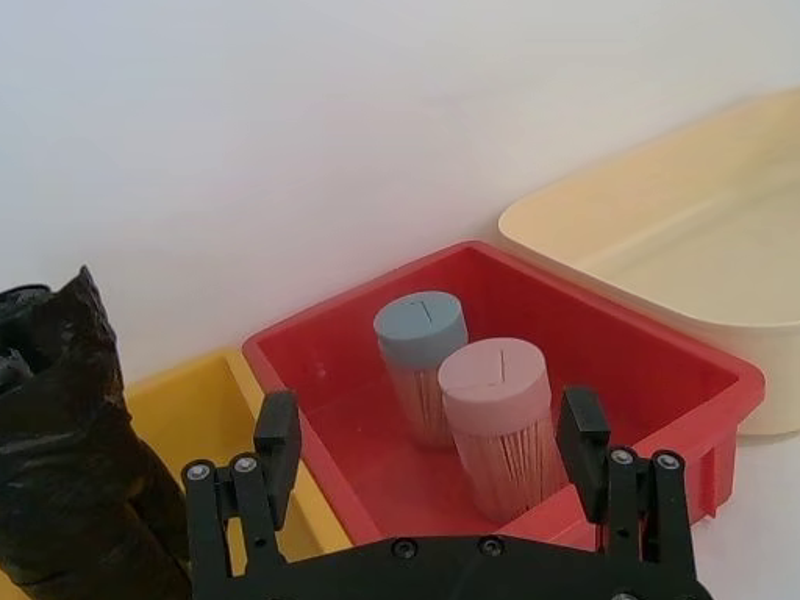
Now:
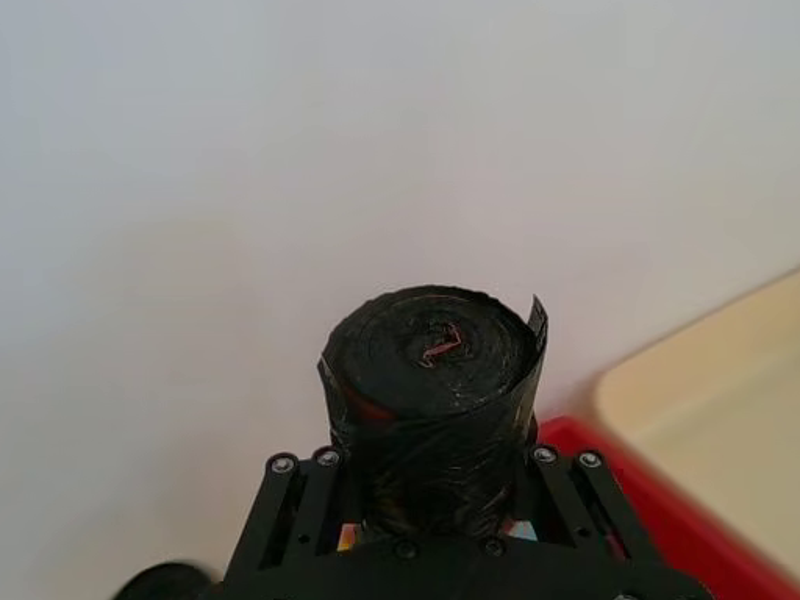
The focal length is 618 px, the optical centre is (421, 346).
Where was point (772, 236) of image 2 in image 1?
[632, 102]
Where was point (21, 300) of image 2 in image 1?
out of view
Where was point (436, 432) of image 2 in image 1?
moved
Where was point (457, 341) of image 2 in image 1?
moved
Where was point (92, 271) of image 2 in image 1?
out of view
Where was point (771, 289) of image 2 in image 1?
[640, 154]
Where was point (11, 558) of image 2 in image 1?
out of view
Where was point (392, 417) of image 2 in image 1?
moved
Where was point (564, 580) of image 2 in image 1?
on the gripper
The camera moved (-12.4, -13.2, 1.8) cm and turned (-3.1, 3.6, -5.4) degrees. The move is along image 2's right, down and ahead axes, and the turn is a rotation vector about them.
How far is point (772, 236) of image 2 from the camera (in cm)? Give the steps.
In image 1: (632, 102)
Lens distortion: small
Corrected for the turn = (632, 102) rotated by (3.1, -3.6, 5.4) degrees = (617, 87)
Parallax in x = 617 - 772 = -155 px
Pixels from centre = 617 - 421 = 196 px
Depth = (focal length * move right - pixels from centre * move ahead) / parallax = (618 * (-12.4) - 196 * 1.8) / (-155) = (-7663.2 - 352.8) / (-155) = -8016 / (-155) = 51.7 cm
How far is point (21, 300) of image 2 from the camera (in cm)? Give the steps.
In image 1: out of view, so can't triangulate
Estimated depth: about 23.4 cm
